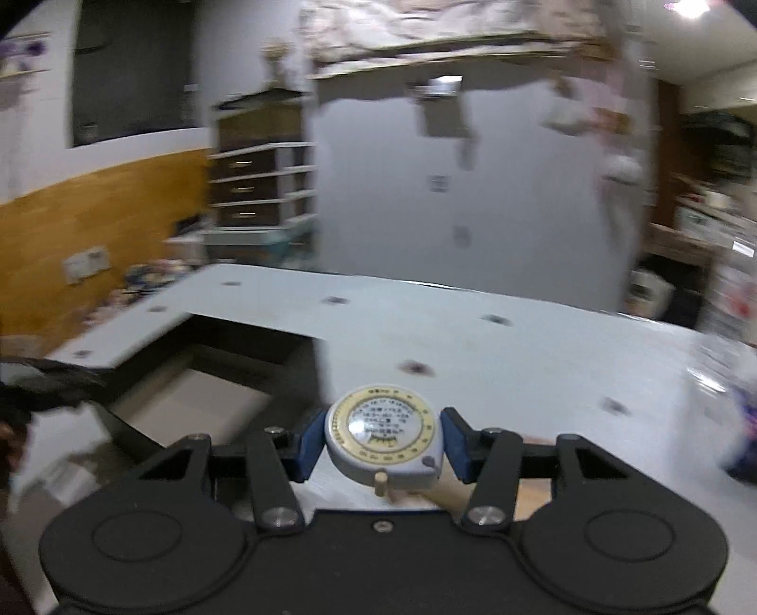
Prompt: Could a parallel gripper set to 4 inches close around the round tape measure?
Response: Yes.

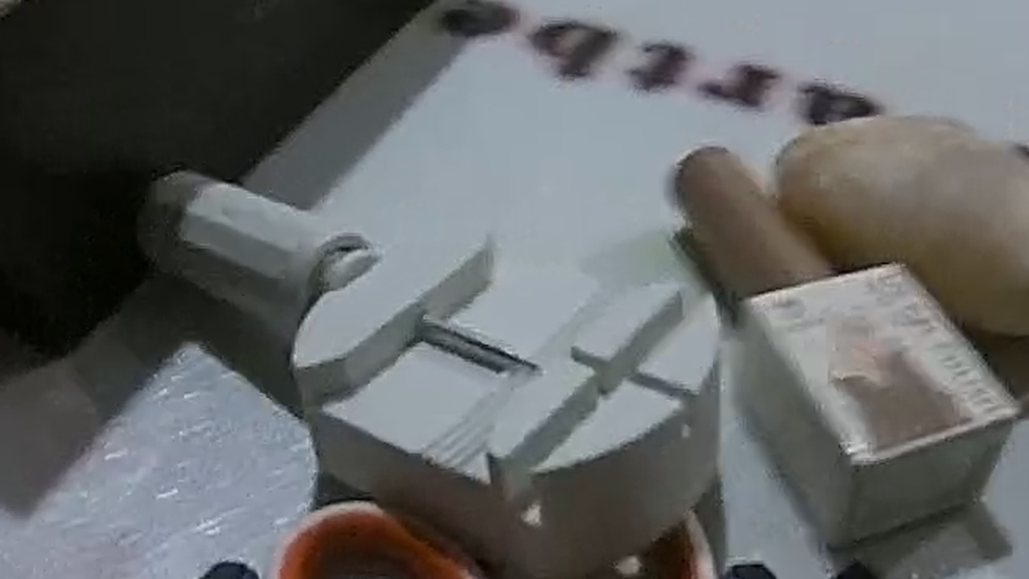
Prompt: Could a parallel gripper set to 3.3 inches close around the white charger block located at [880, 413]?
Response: Yes.

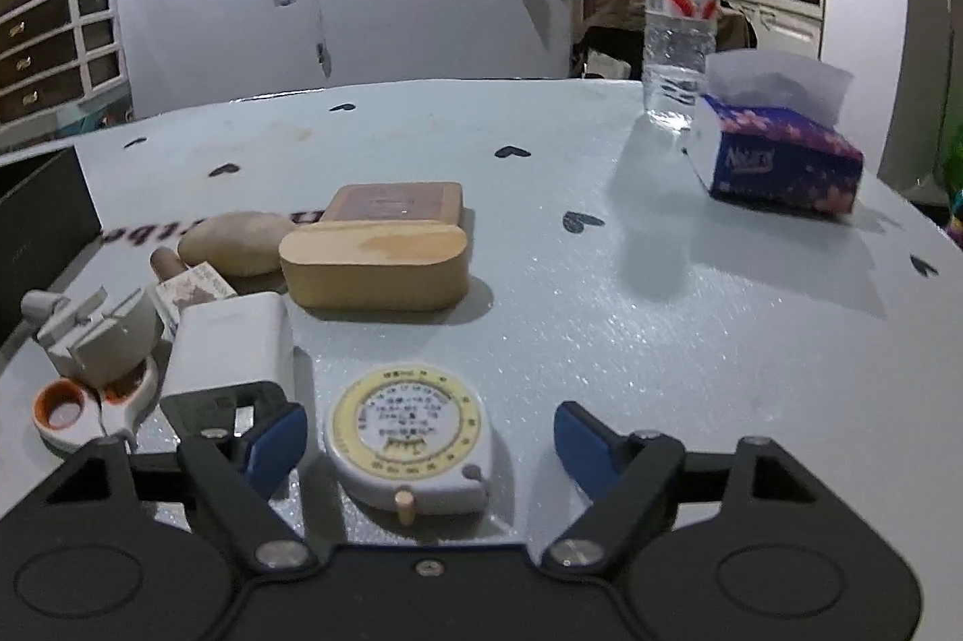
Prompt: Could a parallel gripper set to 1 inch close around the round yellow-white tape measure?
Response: No.

